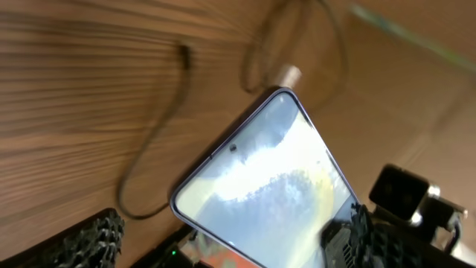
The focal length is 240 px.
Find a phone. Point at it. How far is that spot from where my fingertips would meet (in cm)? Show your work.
Where the fingertips would meet: at (236, 220), depth ≈ 9.5 cm
Phone: at (262, 192), depth ≈ 12.2 cm
Forward = object depth - fingertip depth = 12.2 - 9.5 = 2.7 cm
Right of the fingertips ≈ 1.3 cm
Down from the fingertips ≈ -0.4 cm
Total distance = sqrt(forward^2 + right^2 + down^2) = sqrt(2.7^2 + 1.3^2 + (-0.4)^2) = 3.0 cm
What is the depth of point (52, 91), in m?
0.149
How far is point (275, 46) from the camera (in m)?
0.430
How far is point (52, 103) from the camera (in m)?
0.154
